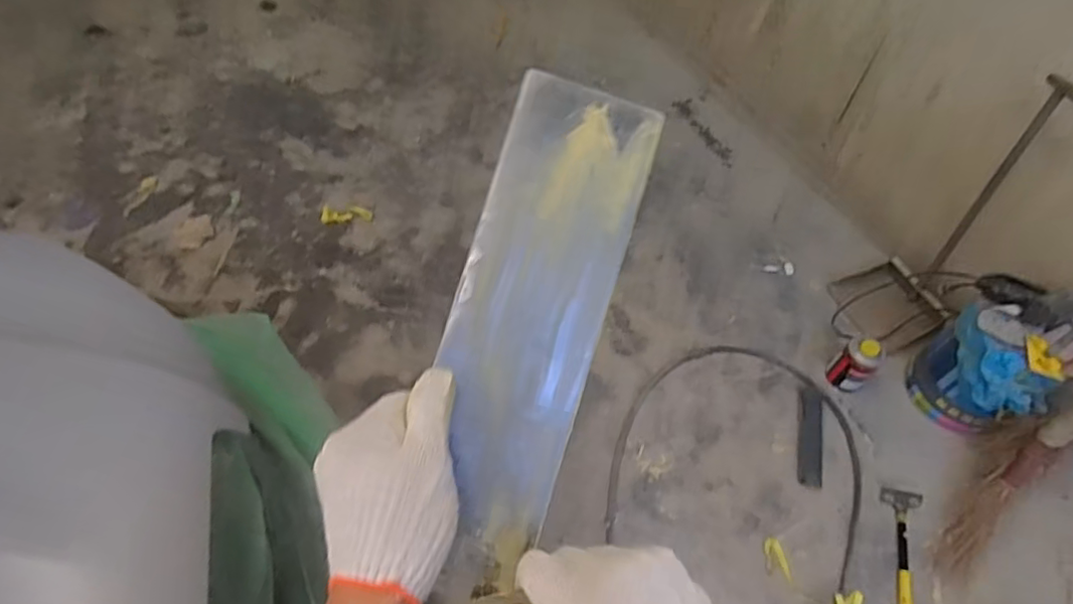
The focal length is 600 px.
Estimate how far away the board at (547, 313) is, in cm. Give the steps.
Opposite edges: (594, 88), (462, 533)
Real size ≈ 30.4 cm
Size in the image = √((594 - 462)² + (533 - 88)²) = 464 px
Depth = focal length · real size / size in the image = 600 · 30.4 / 464 = 39.3 cm
